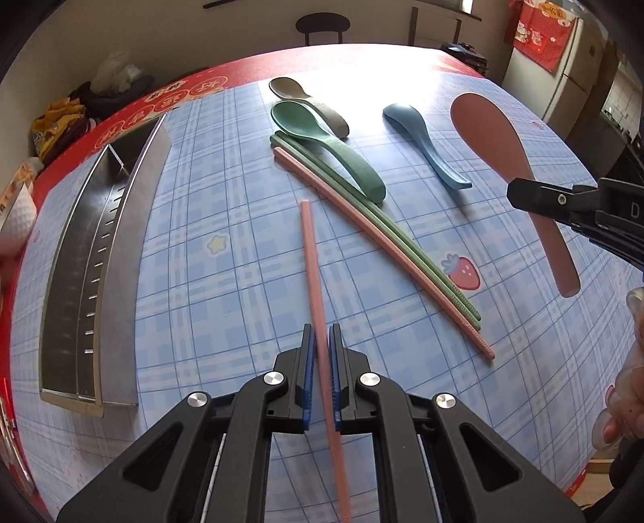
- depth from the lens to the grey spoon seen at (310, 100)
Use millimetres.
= 209
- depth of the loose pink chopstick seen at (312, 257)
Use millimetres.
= 150
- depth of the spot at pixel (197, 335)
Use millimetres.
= 131
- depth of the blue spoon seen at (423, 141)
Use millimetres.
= 192
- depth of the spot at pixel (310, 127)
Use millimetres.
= 197
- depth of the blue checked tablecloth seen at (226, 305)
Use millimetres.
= 139
